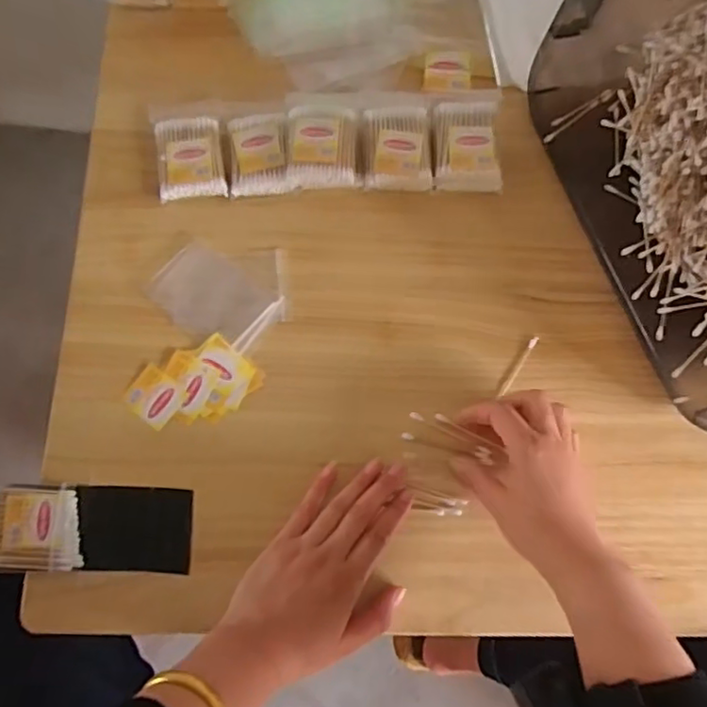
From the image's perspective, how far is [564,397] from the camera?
20.50 inches

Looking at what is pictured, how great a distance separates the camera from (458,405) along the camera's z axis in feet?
1.670

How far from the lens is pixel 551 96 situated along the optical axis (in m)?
0.573

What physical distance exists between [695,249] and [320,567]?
39.3 cm

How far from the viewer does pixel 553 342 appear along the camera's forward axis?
1.721ft

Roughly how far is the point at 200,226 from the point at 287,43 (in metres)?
0.199

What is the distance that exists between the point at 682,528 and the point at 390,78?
46.5 cm

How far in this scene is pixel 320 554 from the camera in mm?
444

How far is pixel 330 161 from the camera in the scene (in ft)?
1.739

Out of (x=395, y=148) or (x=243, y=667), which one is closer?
(x=243, y=667)

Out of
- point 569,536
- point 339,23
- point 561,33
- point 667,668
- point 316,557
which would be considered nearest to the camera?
point 667,668

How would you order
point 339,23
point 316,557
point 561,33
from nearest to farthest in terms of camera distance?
1. point 316,557
2. point 561,33
3. point 339,23

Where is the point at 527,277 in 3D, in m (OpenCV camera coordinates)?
(0.156, -0.068, 0.546)

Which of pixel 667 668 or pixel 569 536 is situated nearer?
pixel 667 668

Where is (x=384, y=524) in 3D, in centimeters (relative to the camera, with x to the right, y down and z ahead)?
(2.3, 12.7, 45.4)

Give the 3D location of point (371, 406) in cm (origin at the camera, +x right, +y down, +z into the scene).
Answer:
(1.5, 4.4, 50.7)

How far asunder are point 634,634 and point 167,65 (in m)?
0.601

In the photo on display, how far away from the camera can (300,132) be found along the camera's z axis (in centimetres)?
53.6

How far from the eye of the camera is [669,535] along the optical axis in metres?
0.487

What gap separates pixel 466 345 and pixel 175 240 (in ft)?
0.881

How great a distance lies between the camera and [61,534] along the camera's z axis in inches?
18.28

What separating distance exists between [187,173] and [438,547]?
0.382 meters
